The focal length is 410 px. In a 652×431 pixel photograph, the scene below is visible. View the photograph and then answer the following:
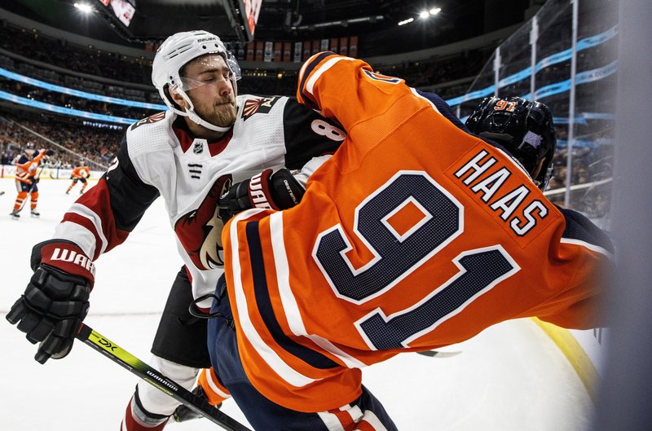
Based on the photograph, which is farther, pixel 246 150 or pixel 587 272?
pixel 246 150

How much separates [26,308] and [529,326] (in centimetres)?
264

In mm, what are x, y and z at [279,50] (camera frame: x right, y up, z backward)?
(-2839, 10152, -25562)

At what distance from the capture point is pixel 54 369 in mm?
1864

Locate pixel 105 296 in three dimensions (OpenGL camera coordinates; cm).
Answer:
(-154, -57, -290)

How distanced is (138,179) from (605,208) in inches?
51.1

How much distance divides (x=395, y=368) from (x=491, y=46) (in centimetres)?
2006

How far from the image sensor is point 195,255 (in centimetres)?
127

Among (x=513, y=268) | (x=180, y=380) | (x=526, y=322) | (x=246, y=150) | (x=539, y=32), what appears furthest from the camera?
(x=539, y=32)

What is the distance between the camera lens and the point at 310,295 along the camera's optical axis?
674mm

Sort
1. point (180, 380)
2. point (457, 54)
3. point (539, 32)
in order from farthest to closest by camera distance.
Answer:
point (457, 54), point (539, 32), point (180, 380)

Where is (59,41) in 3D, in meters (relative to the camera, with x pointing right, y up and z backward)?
(-15.04, 9.83, -23.36)

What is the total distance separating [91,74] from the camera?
81.3 feet

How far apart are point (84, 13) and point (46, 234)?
2374 cm

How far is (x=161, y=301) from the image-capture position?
291 centimetres

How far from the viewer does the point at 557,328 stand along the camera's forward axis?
7.82ft

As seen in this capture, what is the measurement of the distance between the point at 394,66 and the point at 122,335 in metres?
23.3

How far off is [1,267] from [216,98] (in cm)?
329

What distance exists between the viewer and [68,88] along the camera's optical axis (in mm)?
23547

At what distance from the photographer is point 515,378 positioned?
191cm

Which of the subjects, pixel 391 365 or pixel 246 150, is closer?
pixel 246 150

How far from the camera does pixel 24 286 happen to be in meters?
3.03
